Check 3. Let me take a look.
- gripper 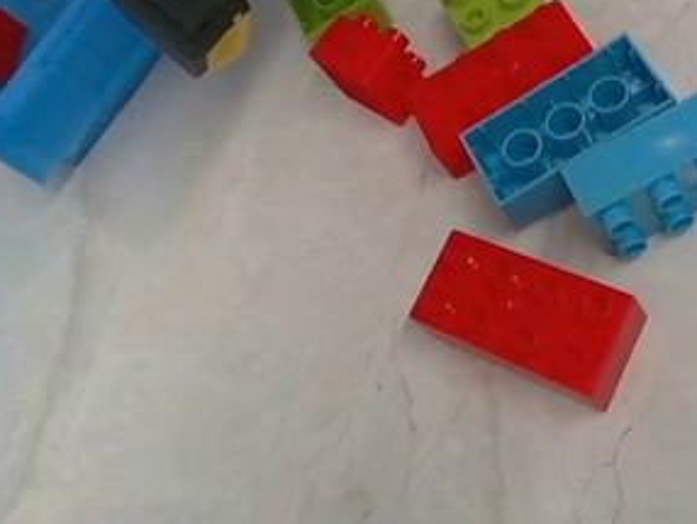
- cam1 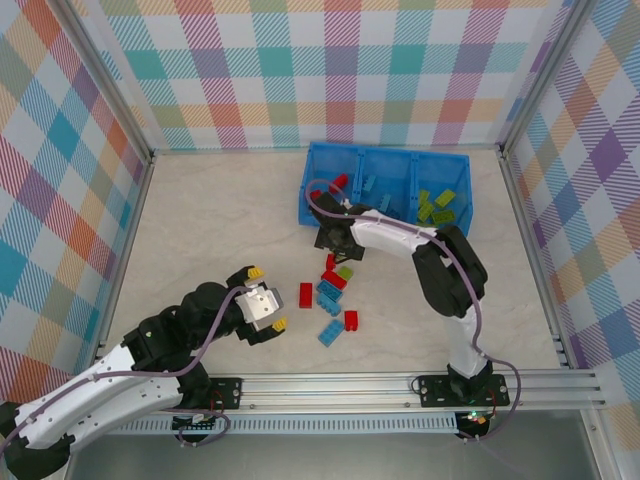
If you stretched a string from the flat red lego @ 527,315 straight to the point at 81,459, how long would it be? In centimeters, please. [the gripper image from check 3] 17.7
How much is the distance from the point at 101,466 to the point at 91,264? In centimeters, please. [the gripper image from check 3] 8.4
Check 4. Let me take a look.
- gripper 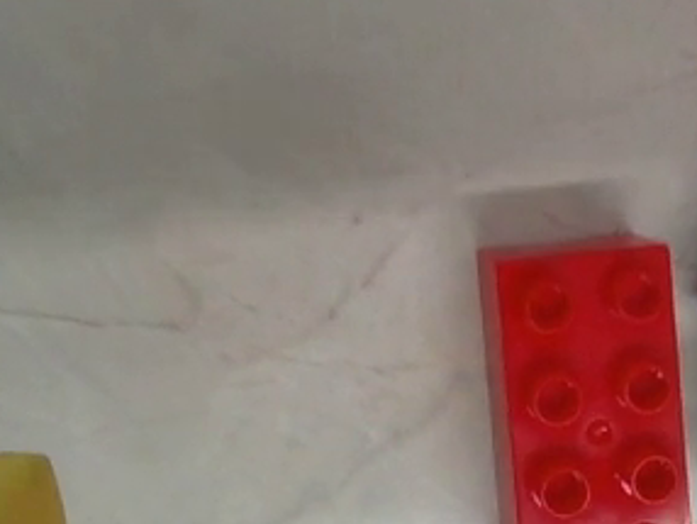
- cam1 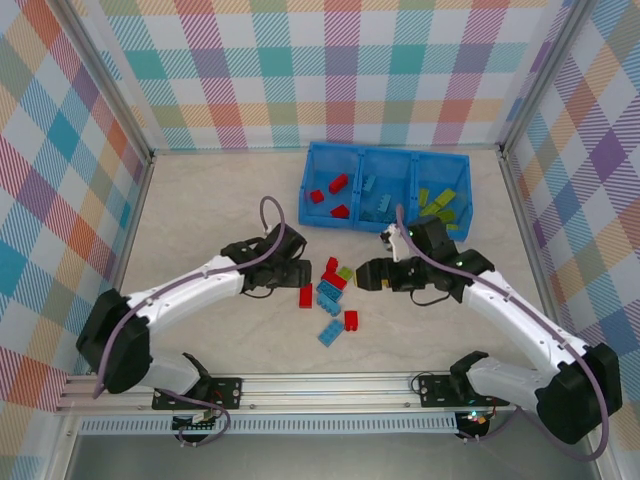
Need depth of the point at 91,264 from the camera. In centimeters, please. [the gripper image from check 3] 39.8
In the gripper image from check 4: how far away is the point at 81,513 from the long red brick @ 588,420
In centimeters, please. 9.4
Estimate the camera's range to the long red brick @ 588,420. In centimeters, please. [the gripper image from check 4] 16.9
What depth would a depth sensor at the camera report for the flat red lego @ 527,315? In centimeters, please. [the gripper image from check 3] 28.2
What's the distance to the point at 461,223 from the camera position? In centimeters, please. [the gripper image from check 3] 32.5
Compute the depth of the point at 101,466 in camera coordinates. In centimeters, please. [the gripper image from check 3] 35.8
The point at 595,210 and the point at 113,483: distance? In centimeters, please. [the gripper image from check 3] 19.5
